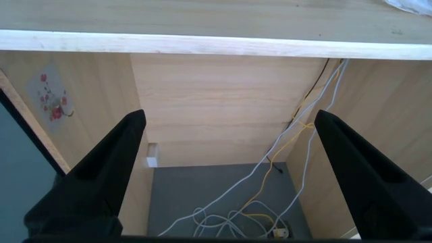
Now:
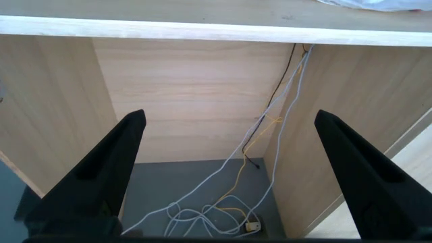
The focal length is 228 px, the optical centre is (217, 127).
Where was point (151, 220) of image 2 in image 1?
[178, 227]
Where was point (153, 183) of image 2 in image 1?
[177, 188]
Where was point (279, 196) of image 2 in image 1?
[306, 202]
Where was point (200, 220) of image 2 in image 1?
[227, 226]
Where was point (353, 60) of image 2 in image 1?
[404, 67]
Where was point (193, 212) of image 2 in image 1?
[219, 218]
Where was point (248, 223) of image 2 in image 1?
[275, 229]
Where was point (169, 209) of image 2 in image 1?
[196, 215]
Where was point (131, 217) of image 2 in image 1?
[158, 223]
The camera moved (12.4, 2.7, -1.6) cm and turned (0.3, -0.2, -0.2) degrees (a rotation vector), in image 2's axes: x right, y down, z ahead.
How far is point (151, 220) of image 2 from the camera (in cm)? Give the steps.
In image 1: (178, 227)
Lens distortion: small
Corrected for the turn = (178, 227) rotated by (-0.3, 0.2, 0.2) degrees = (178, 228)
Disparity in x = 178 − 151 = 27 px
Pixels from centre = 178 − 217 = -39 px
Depth = (focal length × move right − pixels from centre × move ahead) ÷ disparity = (228 × 12.4 − (-39) × (-1.6)) ÷ 27 = (2827.2 − 62.4) ÷ 27 = 2764.8 ÷ 27 = 102.4 cm
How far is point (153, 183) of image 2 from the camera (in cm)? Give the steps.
In image 1: (177, 188)
Lens distortion: small
Corrected for the turn = (177, 188) rotated by (-0.3, 0.2, 0.2) degrees = (178, 189)
Disparity in x = 178 − 153 = 25 px
Pixels from centre = 178 − 217 = -39 px
Depth = (focal length × move right − pixels from centre × move ahead) ÷ disparity = (228 × 12.4 − (-39) × (-1.6)) ÷ 25 = (2827.2 − 62.4) ÷ 25 = 2764.8 ÷ 25 = 110.6 cm
